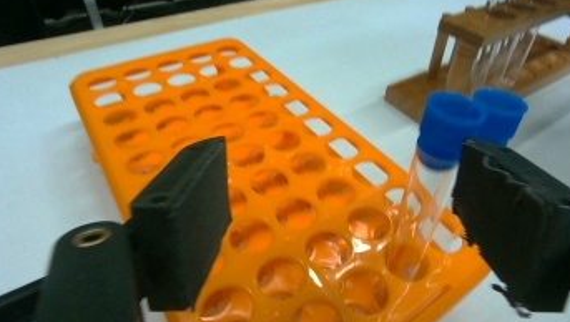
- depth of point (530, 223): 6.5 centimetres
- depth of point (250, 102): 22.8 centimetres
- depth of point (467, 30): 22.4 centimetres
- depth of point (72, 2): 188.8 centimetres
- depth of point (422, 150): 9.3 centimetres
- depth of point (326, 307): 13.1 centimetres
